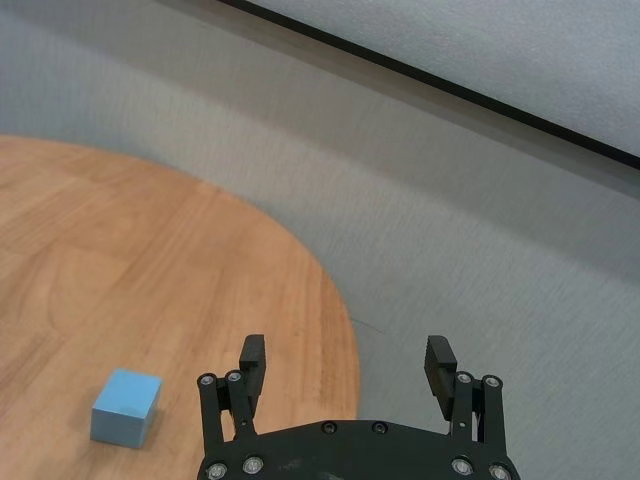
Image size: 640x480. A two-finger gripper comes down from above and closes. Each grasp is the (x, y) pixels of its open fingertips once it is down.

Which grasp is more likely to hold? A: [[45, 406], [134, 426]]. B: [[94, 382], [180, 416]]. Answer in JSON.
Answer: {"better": "B", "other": "finger_hits_object"}

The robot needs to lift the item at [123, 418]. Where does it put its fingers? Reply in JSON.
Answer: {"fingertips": [[83, 406], [168, 425]]}

